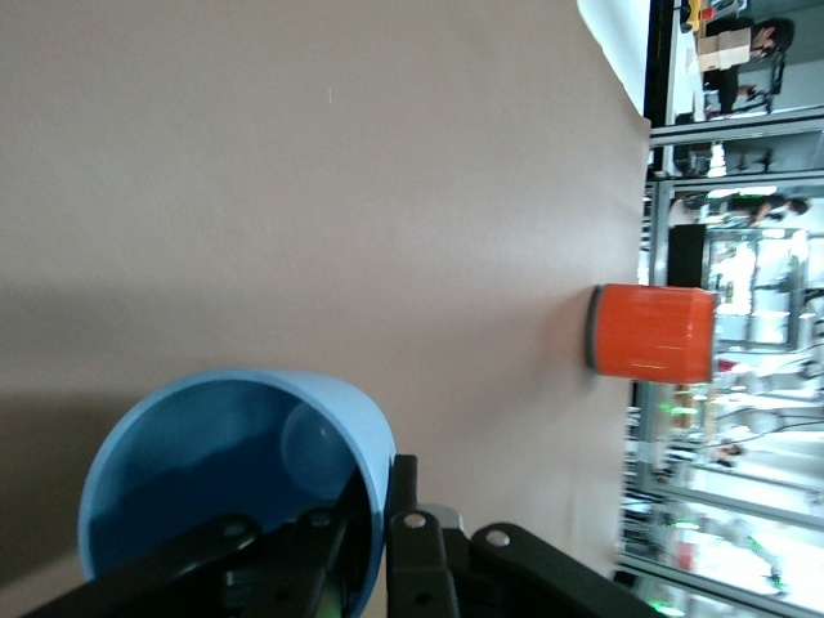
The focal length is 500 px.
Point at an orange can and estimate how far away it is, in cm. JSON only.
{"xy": [648, 331], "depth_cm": 87.2}
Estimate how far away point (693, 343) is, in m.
0.84
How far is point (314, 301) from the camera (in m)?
0.32
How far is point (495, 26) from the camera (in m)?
0.52
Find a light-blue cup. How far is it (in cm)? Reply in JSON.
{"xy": [264, 444], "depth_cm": 20.1}
